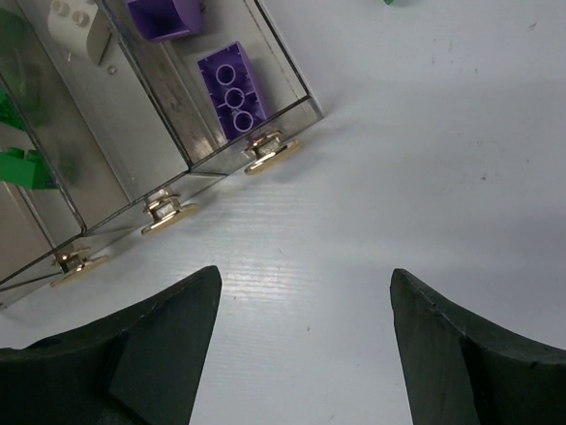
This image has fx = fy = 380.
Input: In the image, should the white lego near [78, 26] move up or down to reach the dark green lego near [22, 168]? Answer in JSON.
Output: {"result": "down"}
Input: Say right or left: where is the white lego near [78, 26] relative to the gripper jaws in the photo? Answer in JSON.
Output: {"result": "left"}
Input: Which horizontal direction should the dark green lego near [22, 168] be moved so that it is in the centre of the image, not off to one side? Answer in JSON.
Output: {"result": "right"}
